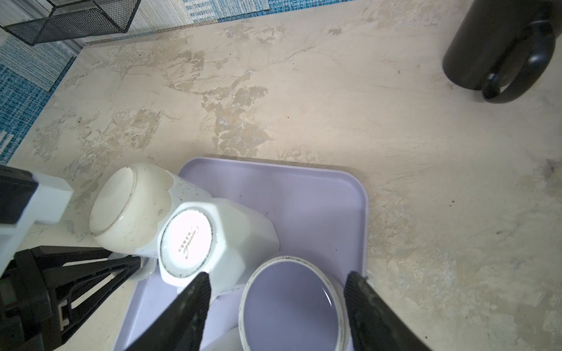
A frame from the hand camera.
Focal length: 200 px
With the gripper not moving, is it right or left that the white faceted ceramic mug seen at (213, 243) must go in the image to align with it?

Right

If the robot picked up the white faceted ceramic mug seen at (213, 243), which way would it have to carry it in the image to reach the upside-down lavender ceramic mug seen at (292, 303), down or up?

Down

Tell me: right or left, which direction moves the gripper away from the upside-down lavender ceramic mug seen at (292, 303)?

Left

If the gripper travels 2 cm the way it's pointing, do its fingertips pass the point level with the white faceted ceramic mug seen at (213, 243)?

No

